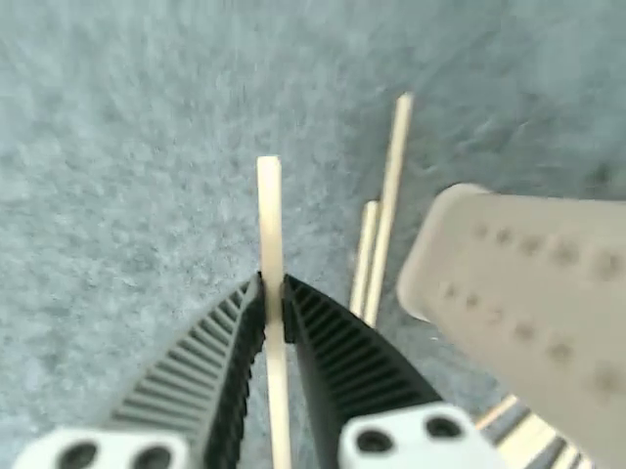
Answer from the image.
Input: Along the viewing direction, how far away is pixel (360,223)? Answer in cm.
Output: 21.9cm
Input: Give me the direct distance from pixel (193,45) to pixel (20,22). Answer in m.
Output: 0.075m
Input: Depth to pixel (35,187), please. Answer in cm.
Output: 20.3cm
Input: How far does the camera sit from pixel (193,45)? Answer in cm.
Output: 19.8cm
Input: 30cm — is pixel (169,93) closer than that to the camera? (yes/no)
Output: Yes
